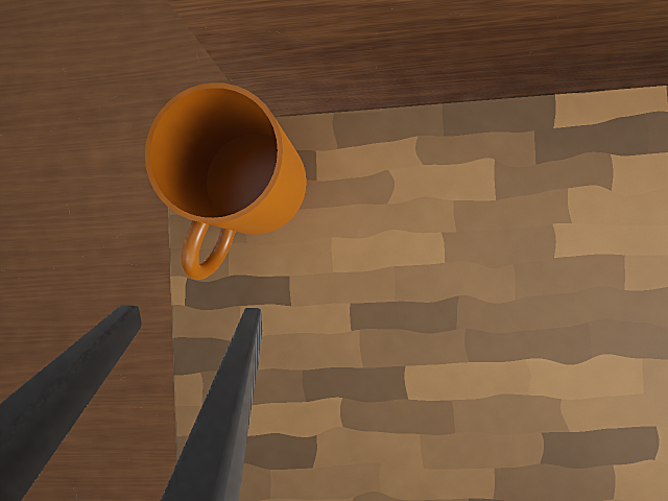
The left/right displacement of the spot at pixel column 519, row 381 relative to the tool tip is 172 mm to the right.
Looking down the gripper's axis, the fingertips are behind the mug by 210 mm.
Given the spot at pixel column 585, row 281 and the spot at pixel column 256, row 181, the closer one to the gripper is the spot at pixel column 256, row 181.
Counting only the direction the gripper points, the spot at pixel column 519, row 381 is ahead of the jaw tips by 133 mm.
Judging by the wrist camera, the tool tip reaches alignment with the spot at pixel column 519, row 381 by moving down.
